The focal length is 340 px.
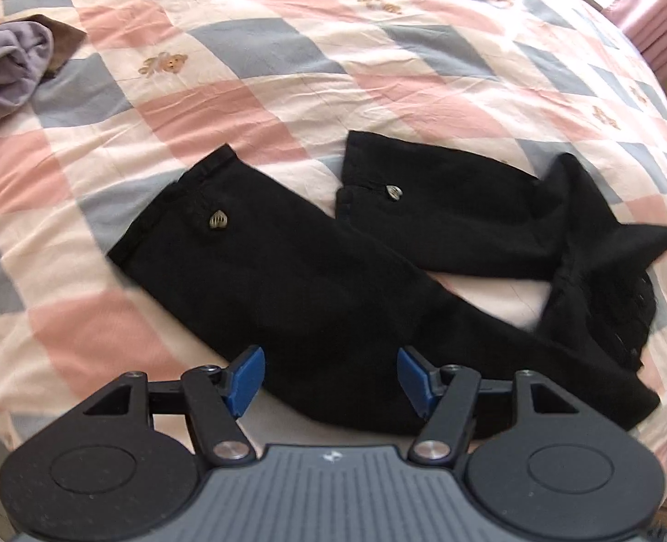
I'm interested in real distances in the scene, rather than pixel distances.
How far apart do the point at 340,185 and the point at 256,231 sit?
0.293 feet

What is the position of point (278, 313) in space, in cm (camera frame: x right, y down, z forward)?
(-4.3, 3.3, 26.5)

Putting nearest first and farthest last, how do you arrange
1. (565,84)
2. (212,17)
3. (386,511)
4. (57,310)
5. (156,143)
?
(386,511) < (57,310) < (156,143) < (212,17) < (565,84)

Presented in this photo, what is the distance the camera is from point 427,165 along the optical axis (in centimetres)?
32.5

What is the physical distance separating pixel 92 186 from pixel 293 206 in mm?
194

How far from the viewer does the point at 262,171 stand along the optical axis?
28.9 centimetres

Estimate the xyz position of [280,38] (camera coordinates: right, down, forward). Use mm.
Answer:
(-62, -272, 327)

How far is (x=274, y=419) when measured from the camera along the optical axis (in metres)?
0.252

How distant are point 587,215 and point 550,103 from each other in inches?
7.57

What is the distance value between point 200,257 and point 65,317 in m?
0.141

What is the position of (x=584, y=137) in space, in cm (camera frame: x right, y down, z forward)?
(39.8, -21.0, 39.8)

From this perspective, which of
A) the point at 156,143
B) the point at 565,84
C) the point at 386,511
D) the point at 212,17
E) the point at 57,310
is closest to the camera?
the point at 386,511

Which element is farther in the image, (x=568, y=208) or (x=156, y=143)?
(x=568, y=208)

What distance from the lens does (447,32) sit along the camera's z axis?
397 millimetres

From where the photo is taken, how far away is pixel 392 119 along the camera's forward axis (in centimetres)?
34.6

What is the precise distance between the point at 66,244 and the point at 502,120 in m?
0.510

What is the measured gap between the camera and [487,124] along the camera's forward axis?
366 millimetres

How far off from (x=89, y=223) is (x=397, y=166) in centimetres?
29.7

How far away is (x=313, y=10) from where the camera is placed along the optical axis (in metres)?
0.347

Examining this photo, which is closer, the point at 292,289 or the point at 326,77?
the point at 292,289

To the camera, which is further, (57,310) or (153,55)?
(153,55)

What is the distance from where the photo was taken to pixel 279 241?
27.9 cm

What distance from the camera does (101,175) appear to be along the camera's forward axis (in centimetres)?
25.3
